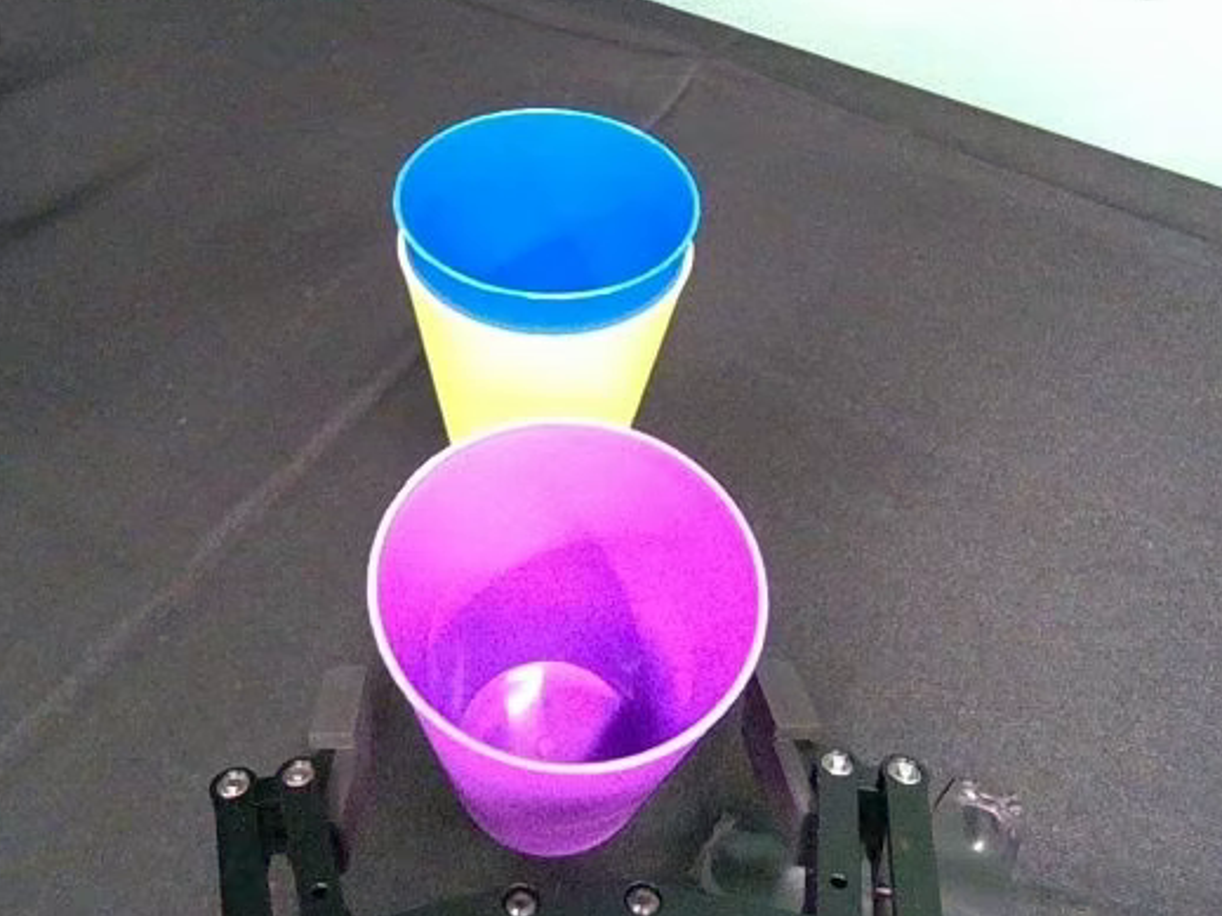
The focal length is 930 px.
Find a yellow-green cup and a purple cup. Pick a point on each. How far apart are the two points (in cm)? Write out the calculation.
Yellow-green cup: pixel (535, 375), depth ≈ 19.4 cm
Purple cup: pixel (563, 618), depth ≈ 20.4 cm
Gap in the image plane ≈ 5.3 cm
Depth gap = 20.4 − 19.4 = 1.0 cm
Total distance = √(gap in the image plane² + depth gap²) = √(5.3² + 1.0²) = 5.4 cm
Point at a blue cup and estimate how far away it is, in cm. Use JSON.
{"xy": [545, 215], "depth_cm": 22.7}
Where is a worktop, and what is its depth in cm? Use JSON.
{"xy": [67, 429], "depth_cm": 27.2}
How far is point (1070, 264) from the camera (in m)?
0.32
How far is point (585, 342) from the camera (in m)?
0.19
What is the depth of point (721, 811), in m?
0.20
